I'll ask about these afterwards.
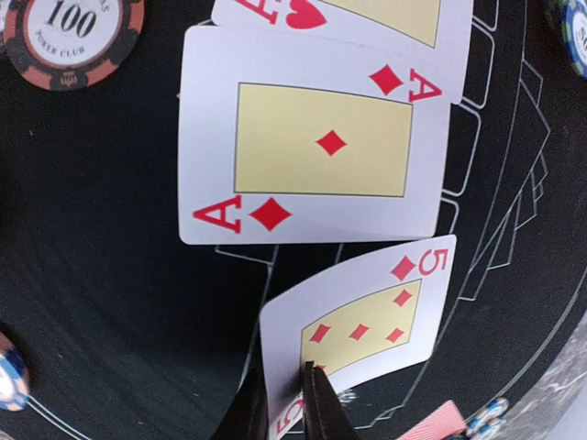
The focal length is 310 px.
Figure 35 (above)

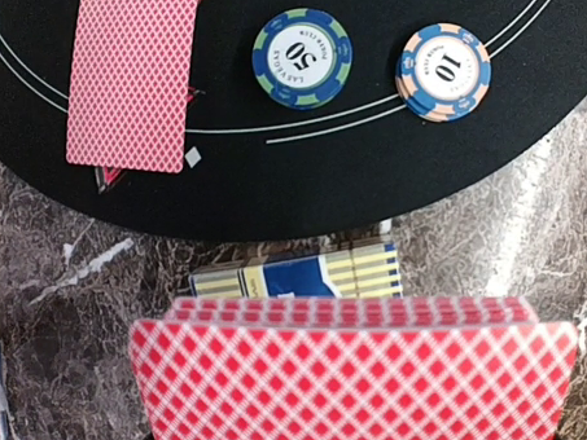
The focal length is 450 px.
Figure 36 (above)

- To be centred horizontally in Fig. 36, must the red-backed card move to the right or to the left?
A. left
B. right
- B
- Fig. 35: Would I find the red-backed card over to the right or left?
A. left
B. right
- B
